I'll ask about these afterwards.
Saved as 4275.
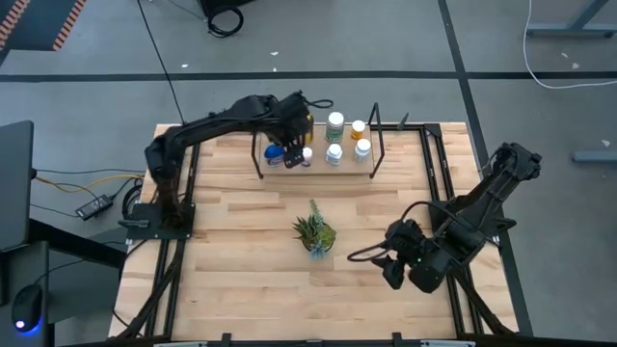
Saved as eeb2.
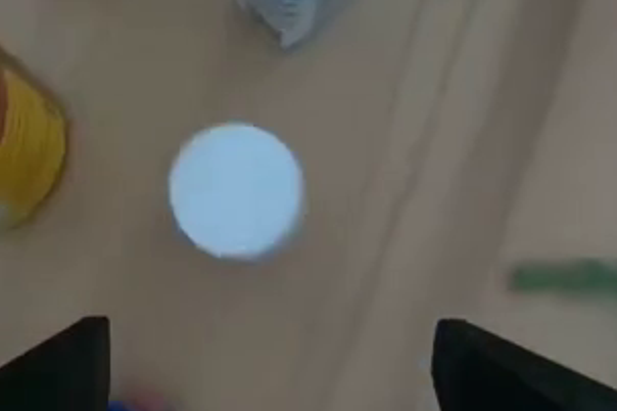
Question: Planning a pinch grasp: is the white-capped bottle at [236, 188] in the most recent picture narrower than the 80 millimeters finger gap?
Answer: Yes

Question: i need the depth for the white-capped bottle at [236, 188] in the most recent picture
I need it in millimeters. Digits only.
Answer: 186

